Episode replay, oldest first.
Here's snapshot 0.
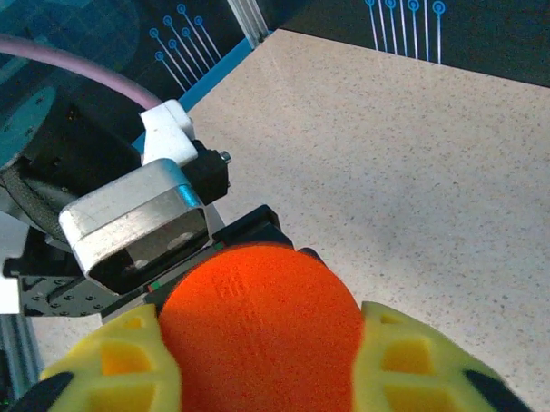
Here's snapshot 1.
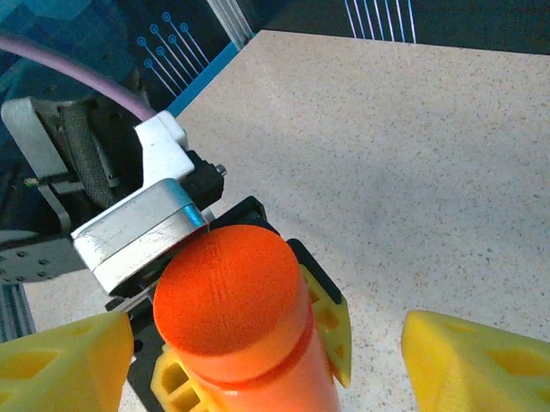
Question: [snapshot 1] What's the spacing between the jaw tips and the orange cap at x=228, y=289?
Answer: around 1.5 centimetres

